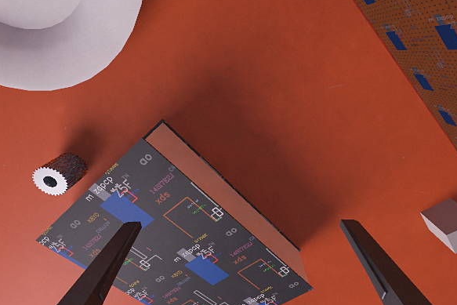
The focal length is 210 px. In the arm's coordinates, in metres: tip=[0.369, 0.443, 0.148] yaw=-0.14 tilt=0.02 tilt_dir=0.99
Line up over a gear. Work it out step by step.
Gear: pixel (62, 172)
Spot straight below the gripper: (238, 170)
Gap right in the image ≈ -0.119 m
Gap up in the image ≈ 0.014 m
Image right, in the arm's axes = (cos(yaw), sin(yaw)) = (cos(-0.14), sin(-0.14)) = (0.990, -0.140)
Image up, in the arm's axes = (-sin(yaw), cos(yaw)) = (0.140, 0.990)
Move = gap right * image right + gap up * image up = -0.119 * (0.990, -0.140) + 0.014 * (0.140, 0.990) = (-0.116, 0.031) m
New position = tip + move = (0.369, 0.443) + (-0.116, 0.031) = (0.253, 0.474) m
Distance to move = sqrt((-0.116)^2 + 0.031^2) = 0.120 m
Already lined up (within 0.02 m)? 0.120 >= 0.02, so no
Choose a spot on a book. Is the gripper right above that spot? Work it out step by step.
Book: pixel (183, 237)
Spot straight below the gripper: (238, 170)
Gap right in the image ≈ -0.039 m
Gap up in the image ≈ -0.031 m
Image right, in the arm's axes = (cos(yaw), sin(yaw)) = (cos(-0.14), sin(-0.14)) = (0.990, -0.140)
Image up, in the arm's axes = (-sin(yaw), cos(yaw)) = (0.140, 0.990)
Move = gap right * image right + gap up * image up = -0.039 * (0.990, -0.140) + (-0.031) * (0.140, 0.990) = (-0.043, -0.025) m
New position = tip + move = (0.369, 0.443) + (-0.043, -0.025) = (0.326, 0.418) m
Distance to move = sqrt((-0.043)^2 + (-0.025)^2) = 0.050 m
Lined up (within 0.02 m)? 0.050 >= 0.02, so no
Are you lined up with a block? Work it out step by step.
Block: pixel (455, 225)
Spot straight below the gripper: (238, 170)
Gap right in the image ≈ 0.162 m
Gap up in the image ≈ -0.039 m
Image right, in the arm's axes = (cos(yaw), sin(yaw)) = (cos(-0.14), sin(-0.14)) = (0.990, -0.140)
Image up, in the arm's axes = (-sin(yaw), cos(yaw)) = (0.140, 0.990)
Move = gap right * image right + gap up * image up = 0.162 * (0.990, -0.140) + (-0.039) * (0.140, 0.990) = (0.155, -0.061) m
New position = tip + move = (0.369, 0.443) + (0.155, -0.061) = (0.524, 0.382) m
Distance to move = sqrt(0.155^2 + (-0.061)^2) = 0.167 m
Lined up (within 0.02 m)? 0.167 >= 0.02, so no
